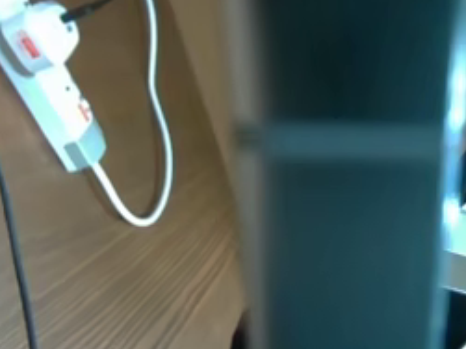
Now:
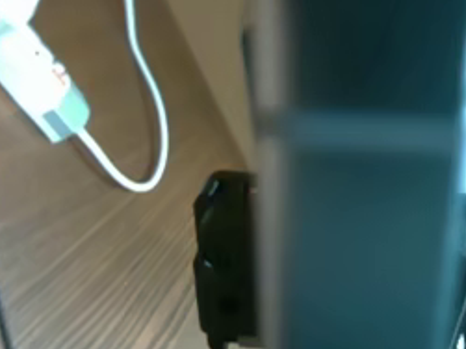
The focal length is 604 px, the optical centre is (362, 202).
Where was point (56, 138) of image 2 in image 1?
[72, 168]
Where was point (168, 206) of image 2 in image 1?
[162, 243]
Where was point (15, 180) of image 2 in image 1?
[30, 204]
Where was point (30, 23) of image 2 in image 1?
[66, 62]
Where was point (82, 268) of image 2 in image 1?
[78, 292]
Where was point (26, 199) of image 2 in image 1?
[38, 222]
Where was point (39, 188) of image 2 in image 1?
[51, 213]
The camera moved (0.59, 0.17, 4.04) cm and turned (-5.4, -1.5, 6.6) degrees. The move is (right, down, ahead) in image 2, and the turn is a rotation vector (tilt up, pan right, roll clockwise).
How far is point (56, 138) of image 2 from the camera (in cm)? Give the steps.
Same point in image 1: (72, 168)
Lens distortion: small
Corrected for the turn = (72, 168) rotated by (5.4, 1.5, -6.6) degrees = (84, 144)
Shift in x = 84 - 56 = 28 px
Pixels from centre = 84 - 362 = -278 px
Depth = (focal length * move right - pixels from centre * move ahead) / shift = (604 * 0.59 - (-278) * 4.04) / 28 = (356.36 - (-1123.12)) / 28 = 1479.48 / 28 = 52.8 cm
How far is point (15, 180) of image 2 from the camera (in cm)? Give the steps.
Same point in image 1: (30, 204)
Lens distortion: small
Corrected for the turn = (30, 204) rotated by (5.4, 1.5, -6.6) degrees = (49, 184)
Shift in x = 49 - 15 = 34 px
Pixels from centre = 49 - 362 = -313 px
Depth = (focal length * move right - pixels from centre * move ahead) / shift = (604 * 0.59 - (-313) * 4.04) / 34 = (356.36 - (-1264.52)) / 34 = 1620.88 / 34 = 47.7 cm
